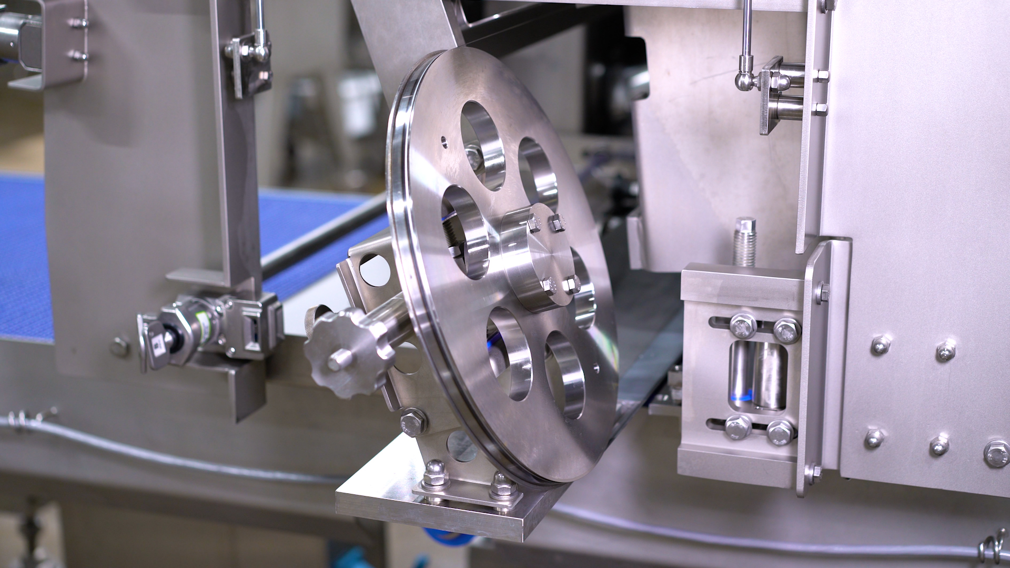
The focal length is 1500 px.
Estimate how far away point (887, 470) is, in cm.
104.3
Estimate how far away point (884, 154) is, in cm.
99.1
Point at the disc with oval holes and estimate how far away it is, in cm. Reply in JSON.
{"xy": [502, 266], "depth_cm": 95.1}
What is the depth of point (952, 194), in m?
0.983
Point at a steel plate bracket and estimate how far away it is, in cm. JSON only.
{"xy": [822, 361], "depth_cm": 104.6}
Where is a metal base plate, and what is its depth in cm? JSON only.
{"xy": [411, 508], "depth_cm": 94.4}
